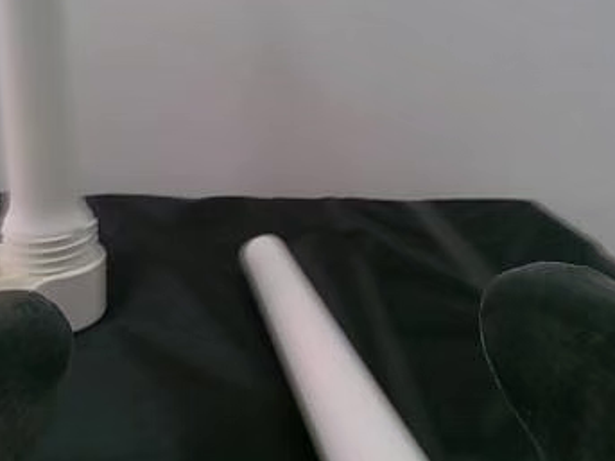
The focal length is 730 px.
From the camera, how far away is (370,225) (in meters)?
0.516

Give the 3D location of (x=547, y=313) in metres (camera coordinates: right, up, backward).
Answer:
(0.028, -0.010, -0.089)

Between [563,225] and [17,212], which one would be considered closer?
[17,212]

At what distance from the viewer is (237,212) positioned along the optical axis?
51.9 centimetres

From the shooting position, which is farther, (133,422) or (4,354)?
(133,422)

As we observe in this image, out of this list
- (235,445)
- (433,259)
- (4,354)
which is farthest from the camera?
(433,259)

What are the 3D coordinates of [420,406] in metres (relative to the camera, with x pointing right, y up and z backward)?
(0.044, -0.070, -0.297)

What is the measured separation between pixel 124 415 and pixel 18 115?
153 mm

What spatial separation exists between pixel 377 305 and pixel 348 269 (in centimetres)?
4.9

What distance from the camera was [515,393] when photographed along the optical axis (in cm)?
9.9

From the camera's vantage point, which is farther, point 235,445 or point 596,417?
point 235,445

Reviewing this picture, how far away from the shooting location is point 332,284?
414mm

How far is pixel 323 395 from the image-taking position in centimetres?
27.4

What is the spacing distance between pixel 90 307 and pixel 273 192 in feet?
0.754

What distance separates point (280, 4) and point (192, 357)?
0.967 ft

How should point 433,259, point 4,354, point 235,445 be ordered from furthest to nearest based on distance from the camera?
point 433,259 → point 235,445 → point 4,354

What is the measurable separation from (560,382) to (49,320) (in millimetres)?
62

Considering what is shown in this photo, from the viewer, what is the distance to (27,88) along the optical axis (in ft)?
1.072

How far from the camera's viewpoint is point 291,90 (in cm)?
54.0

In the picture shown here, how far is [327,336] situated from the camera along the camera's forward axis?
0.316 m

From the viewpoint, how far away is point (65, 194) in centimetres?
34.6

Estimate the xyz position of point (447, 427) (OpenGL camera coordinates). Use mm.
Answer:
(52, -75, -282)

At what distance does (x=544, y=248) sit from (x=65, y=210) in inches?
12.39
